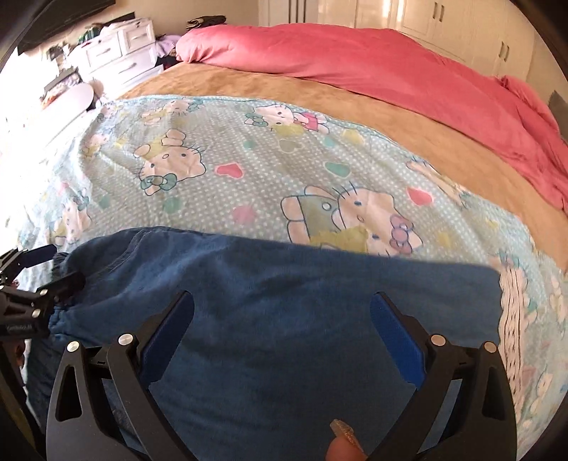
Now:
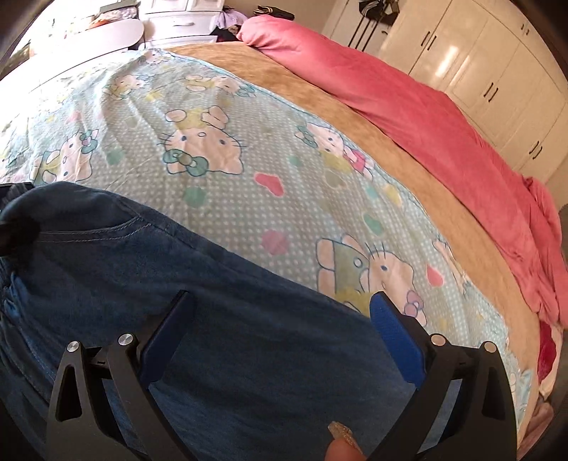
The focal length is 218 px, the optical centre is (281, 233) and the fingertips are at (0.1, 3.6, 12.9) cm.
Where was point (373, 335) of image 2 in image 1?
[359, 266]
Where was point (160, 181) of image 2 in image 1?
[143, 205]
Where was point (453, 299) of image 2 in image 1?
[449, 212]
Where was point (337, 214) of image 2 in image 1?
[297, 172]
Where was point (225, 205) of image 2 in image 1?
[197, 202]
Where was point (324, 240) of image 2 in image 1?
[288, 198]
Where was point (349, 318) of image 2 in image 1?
[332, 257]
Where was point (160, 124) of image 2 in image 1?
[132, 162]
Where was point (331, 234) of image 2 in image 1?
[294, 191]
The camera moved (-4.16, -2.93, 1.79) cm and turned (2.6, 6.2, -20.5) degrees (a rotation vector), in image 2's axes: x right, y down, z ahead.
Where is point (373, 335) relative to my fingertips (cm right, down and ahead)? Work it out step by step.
Same point in image 1: (359, 266)
Lens distortion: too large to triangulate
Depth ~ 14.1 cm
Right of the camera ~ 6.9 cm
Down from the camera ~ 7.7 cm
From the fingertips = (right, down, depth) - fingertips = (6.9, 7.7, 14.1) - (0.1, 3.6, 12.9) = (6.8, 4.1, 1.2) cm
Between the fingers? no
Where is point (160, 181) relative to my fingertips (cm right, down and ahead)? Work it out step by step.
Same point in image 1: (143, 205)
Lens distortion: too large to triangulate
Depth ~ 16.0 cm
Right of the camera ~ -10.3 cm
Down from the camera ~ -4.4 cm
From the fingertips = (right, down, depth) - fingertips = (-10.3, -4.4, 16.0) - (0.1, 3.6, 12.9) = (-10.4, -8.0, 3.1) cm
Between the fingers? no
